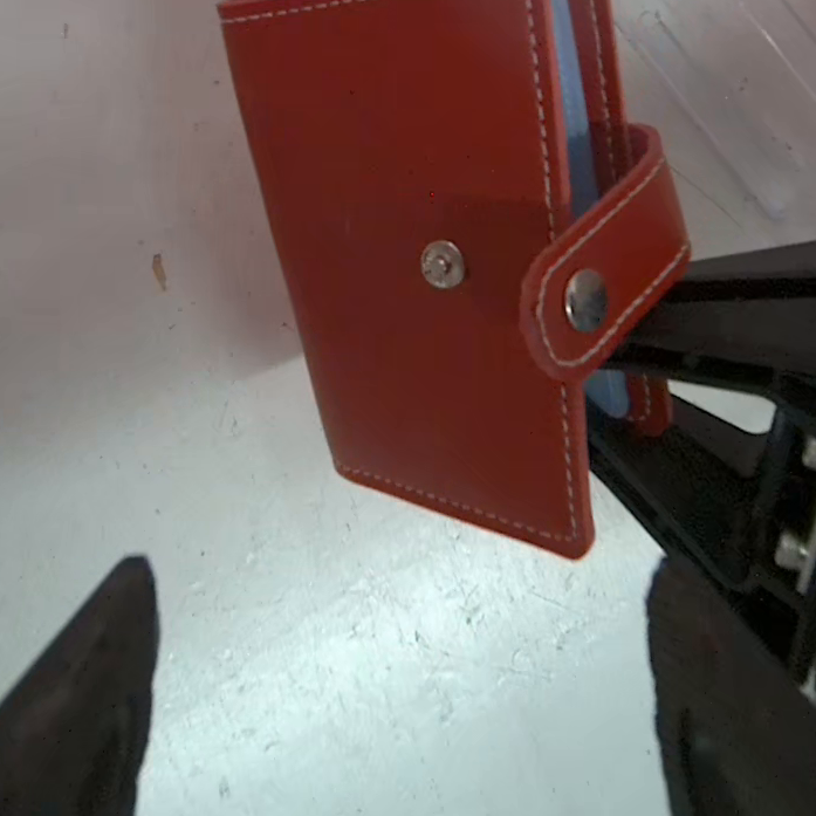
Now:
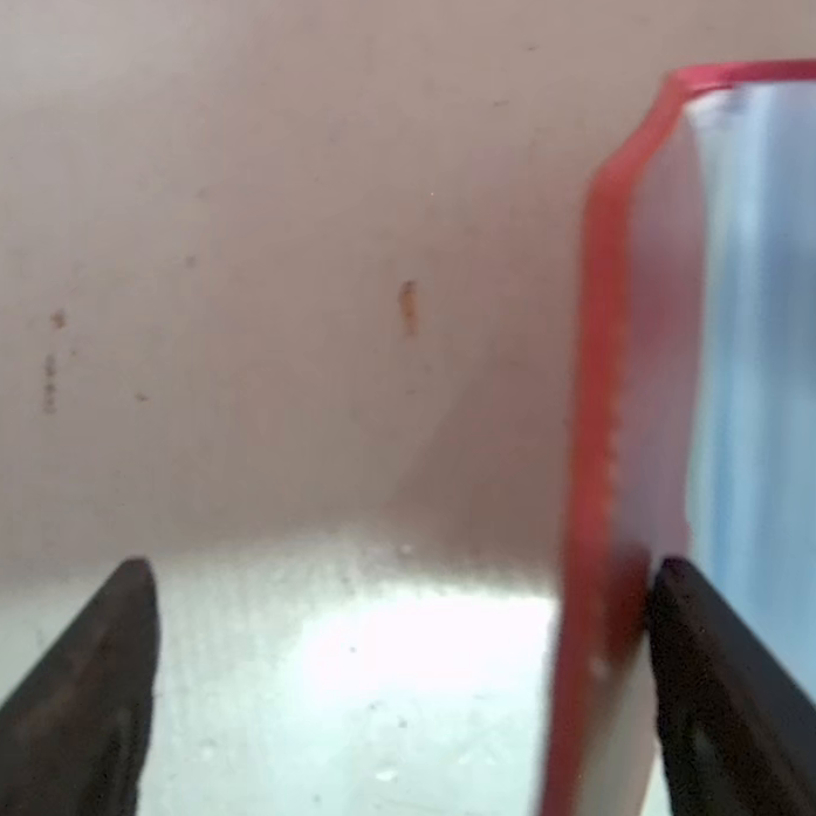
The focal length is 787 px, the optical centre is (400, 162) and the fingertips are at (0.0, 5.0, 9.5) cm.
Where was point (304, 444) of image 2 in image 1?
[100, 378]
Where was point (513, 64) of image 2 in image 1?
[204, 96]
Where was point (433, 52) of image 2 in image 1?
[147, 98]
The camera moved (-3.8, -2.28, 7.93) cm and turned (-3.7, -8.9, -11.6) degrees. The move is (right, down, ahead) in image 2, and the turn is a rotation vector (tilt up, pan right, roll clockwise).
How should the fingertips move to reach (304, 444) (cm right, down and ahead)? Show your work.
Same point in image 1: (100, 378)
Lens distortion: small
With the camera's turn undone = (100, 378) rotated by (3.7, 8.9, 11.6) degrees = (206, 267)
Parallax in y = 267 − 444 = -177 px
Pixels from centre = 267 − 162 = 105 px
Depth = (focal length × move down − pixels from centre × move ahead) / parallax = (787 × (-2.28) − 105 × 7.93) / (-177) = (-1794.36 − 832.65) / (-177) = -2627.01 / (-177) = 14.8 cm
Right of the camera ≈ -1.8 cm
Down from the camera ≈ 5.0 cm
Offset = (right, down, depth) − fingertips = (-1.8, 5.0, 14.8) − (0.0, 5.0, 9.5) = (-1.8, 0.0, 5.3) cm
Between the fingers? no
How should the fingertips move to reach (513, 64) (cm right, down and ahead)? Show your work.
Same point in image 1: (204, 96)
Lens distortion: small
With the camera's turn undone = (204, 96) rotated by (3.7, 8.9, 11.6) degrees = (350, 22)
Parallax in x = 350 − 513 = -163 px
Pixels from centre = 350 − 400 = -50 px
Depth = (focal length × move right − pixels from centre × move ahead) / parallax = (787 × (-3.8) − (-50) × 7.93) / (-163) = (-2990.6 − (-396.5)) / (-163) = -2594.1 / (-163) = 15.9 cm
Right of the camera ≈ 2.3 cm
Down from the camera ≈ -1.8 cm
Offset = (right, down, depth) − fingertips = (2.3, -1.8, 15.9) − (0.0, 5.0, 9.5) = (2.3, -6.8, 6.4) cm
Between the fingers? no
